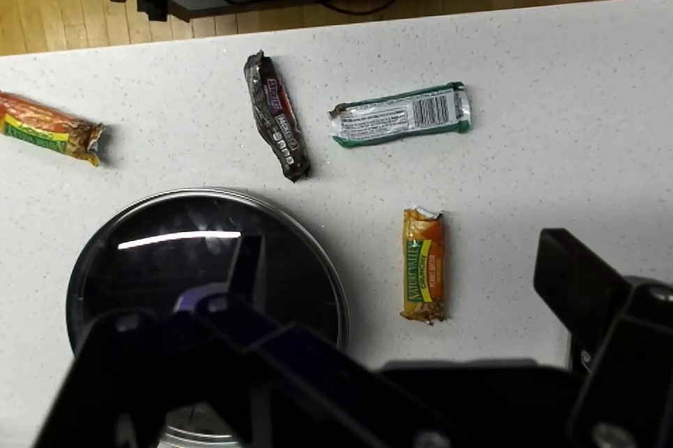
> will need to grip the green-and-silver bar at (402,116), how wide is it
Measure in millimetres. Digits only.
40
> wondering how long the green-and-silver bar at (402,116) is
Measure in millimetres. Digits only.
132
> What's the depth to the green-and-silver bar at (402,116) in millimetres? Digits only.
473
> What is the distance between the camera and the orange-wrapped granola bar at (39,125) in millimetres? Digits only.
499
